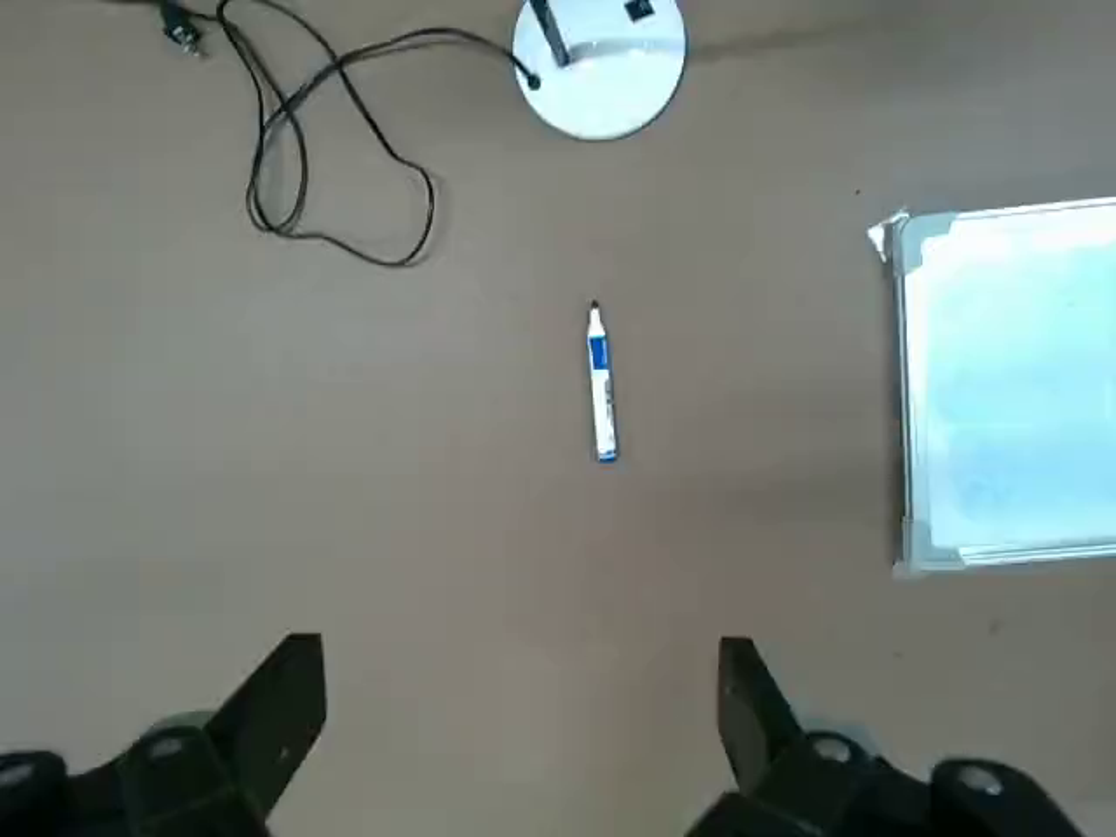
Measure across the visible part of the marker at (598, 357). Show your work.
True size ≈ 13.6 cm
Endpoints: (594, 300), (607, 460)
Size in the image = √((607 − 594)² + (460 − 300)²) = 161 px
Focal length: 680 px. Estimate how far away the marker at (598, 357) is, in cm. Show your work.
Depth = focal length × true size ÷ size in the image = 680 × 13.6 ÷ 161 = 57.4 cm
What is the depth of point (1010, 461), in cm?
56.2
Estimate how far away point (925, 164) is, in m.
0.547
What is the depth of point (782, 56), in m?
0.544
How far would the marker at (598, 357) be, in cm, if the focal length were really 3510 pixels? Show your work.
Depth = focal length × true size ÷ size in the image = 3510 × 13.6 ÷ 161 = 296.5 cm
